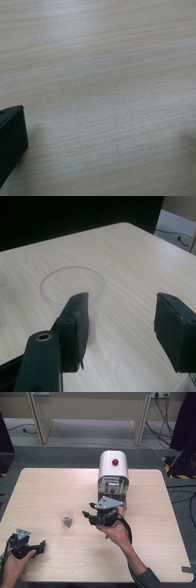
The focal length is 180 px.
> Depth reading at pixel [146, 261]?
roughly 0.409 m
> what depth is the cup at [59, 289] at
roughly 0.222 m
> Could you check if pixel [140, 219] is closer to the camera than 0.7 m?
no
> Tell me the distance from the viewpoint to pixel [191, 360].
roughly 0.073 m
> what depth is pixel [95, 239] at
roughly 0.487 m
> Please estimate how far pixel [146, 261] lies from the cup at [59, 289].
roughly 0.256 m
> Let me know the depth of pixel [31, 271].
roughly 0.375 m
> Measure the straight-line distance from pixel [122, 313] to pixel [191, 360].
roughly 0.217 m
